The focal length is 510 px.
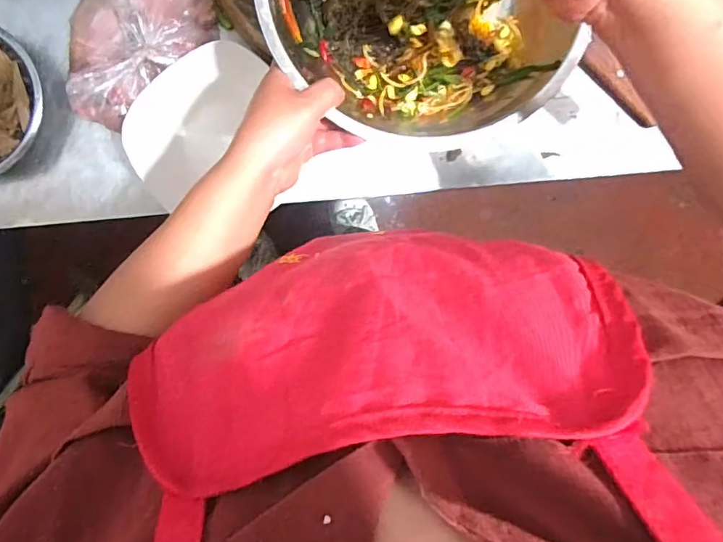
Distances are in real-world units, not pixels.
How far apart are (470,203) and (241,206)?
3.570 ft

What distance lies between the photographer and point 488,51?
44.6 cm

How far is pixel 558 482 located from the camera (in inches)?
7.58

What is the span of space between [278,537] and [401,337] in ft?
0.31

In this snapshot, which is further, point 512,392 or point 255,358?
point 255,358

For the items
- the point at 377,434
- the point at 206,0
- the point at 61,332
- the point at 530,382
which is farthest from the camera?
the point at 206,0

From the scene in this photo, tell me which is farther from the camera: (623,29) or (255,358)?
(623,29)

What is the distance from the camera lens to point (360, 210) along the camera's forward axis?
49.53 inches

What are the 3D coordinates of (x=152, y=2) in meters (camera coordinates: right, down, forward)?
(-0.204, -0.263, 0.444)

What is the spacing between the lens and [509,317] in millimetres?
251

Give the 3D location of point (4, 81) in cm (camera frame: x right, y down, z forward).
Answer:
(-35.9, -19.0, 44.4)

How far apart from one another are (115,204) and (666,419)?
51.3cm

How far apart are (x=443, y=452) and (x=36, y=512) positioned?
15.5 centimetres

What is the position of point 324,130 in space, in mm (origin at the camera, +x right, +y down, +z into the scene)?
(-32, -116, 405)

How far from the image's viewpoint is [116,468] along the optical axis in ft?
0.66

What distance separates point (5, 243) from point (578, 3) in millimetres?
1154

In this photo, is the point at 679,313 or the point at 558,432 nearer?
the point at 558,432

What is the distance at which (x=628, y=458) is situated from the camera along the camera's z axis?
0.20 m

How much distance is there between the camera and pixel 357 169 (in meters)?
0.62

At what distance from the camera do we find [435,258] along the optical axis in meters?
0.30

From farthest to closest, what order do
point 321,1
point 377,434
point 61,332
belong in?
point 321,1
point 61,332
point 377,434

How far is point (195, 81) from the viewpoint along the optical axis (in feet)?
1.56

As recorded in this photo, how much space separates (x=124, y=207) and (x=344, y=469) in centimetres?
46.0
